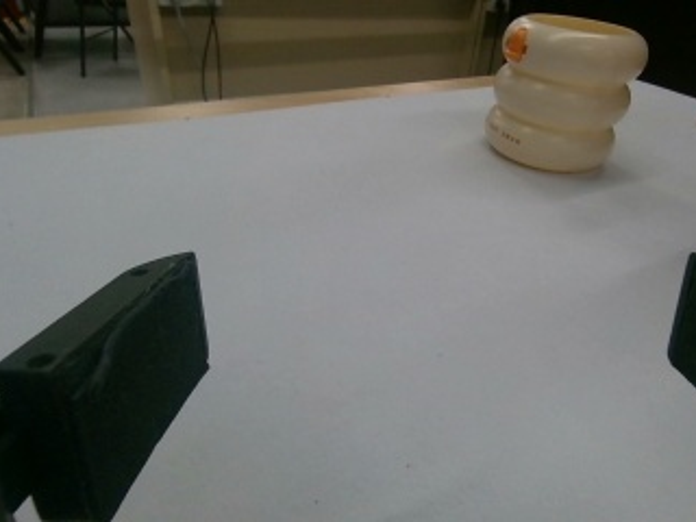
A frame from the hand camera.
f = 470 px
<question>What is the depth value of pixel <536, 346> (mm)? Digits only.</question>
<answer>202</answer>
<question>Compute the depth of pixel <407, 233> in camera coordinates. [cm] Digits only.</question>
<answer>27.4</answer>
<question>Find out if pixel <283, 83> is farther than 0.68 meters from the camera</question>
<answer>yes</answer>
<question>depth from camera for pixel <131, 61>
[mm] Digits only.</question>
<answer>2971</answer>
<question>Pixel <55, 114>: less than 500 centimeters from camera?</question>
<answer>yes</answer>
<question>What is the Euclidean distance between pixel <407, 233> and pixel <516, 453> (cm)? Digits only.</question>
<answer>14.3</answer>
